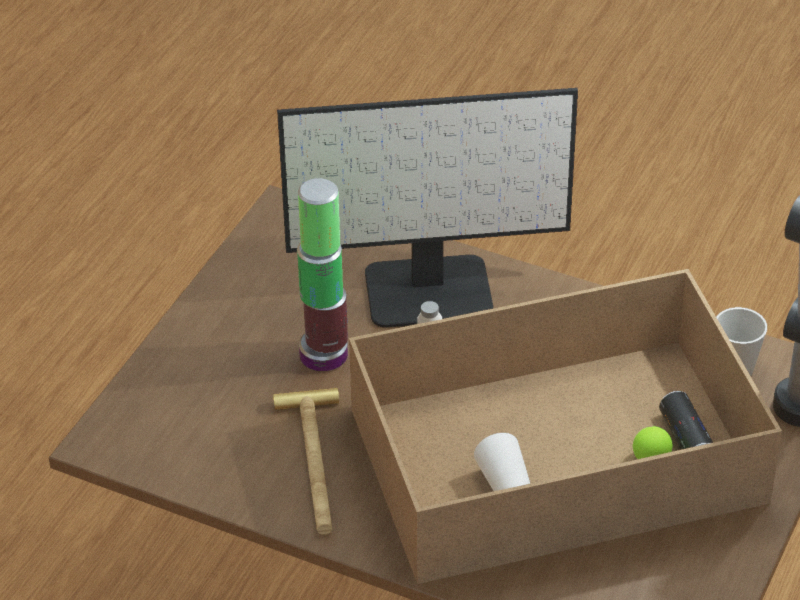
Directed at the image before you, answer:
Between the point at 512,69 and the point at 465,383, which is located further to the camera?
the point at 512,69

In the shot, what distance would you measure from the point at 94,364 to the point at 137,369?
1140 mm

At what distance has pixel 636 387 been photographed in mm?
3709

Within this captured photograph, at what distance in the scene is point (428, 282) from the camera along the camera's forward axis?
388.9 cm

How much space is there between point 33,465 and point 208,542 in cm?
45.0

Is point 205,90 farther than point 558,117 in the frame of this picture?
Yes

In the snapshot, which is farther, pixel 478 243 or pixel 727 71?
pixel 727 71

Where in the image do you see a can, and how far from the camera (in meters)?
(683, 420), 3.579 meters

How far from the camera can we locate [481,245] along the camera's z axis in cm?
516.1

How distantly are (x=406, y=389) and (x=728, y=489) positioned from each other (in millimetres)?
579

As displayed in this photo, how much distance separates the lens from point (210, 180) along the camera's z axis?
5351 mm

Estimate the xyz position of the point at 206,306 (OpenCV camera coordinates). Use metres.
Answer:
(-0.348, 0.012, 3.876)

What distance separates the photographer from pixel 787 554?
4441 millimetres

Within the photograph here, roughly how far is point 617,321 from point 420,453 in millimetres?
419

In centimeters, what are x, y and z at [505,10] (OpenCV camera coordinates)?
(28.7, -78.9, 587.3)

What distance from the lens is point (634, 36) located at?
5.778 metres

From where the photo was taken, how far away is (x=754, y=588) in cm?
338.4

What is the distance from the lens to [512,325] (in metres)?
3.644
